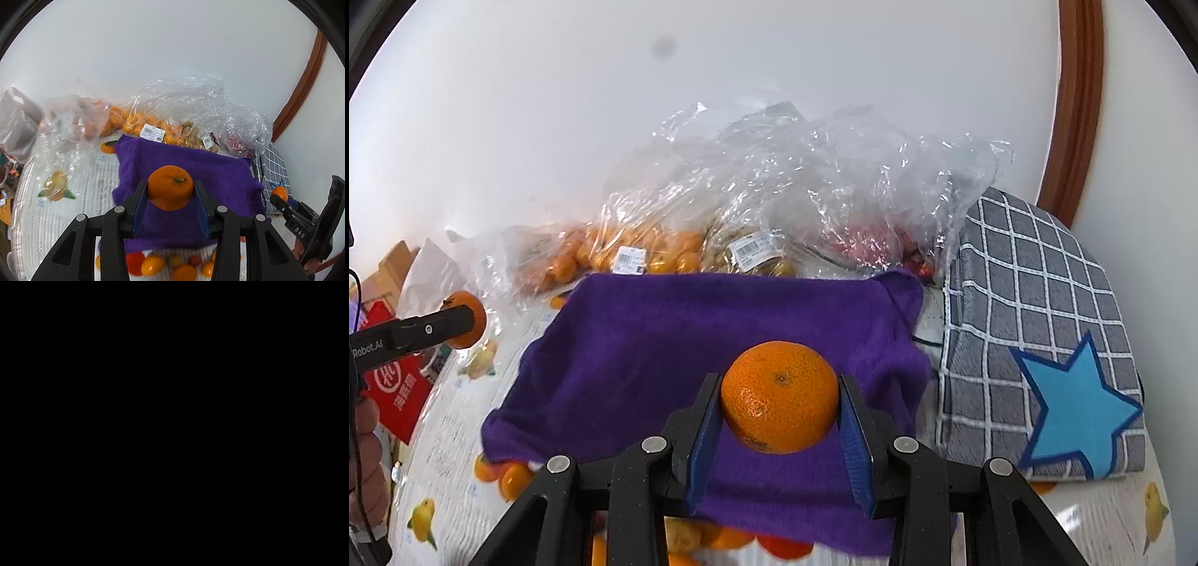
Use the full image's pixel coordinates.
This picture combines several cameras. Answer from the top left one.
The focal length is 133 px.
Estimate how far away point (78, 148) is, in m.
0.229
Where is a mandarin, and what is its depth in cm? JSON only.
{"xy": [170, 187], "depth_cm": 10.6}
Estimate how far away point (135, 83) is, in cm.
33.3
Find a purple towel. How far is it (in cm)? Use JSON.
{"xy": [194, 173], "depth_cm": 31.4}
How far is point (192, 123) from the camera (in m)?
0.378
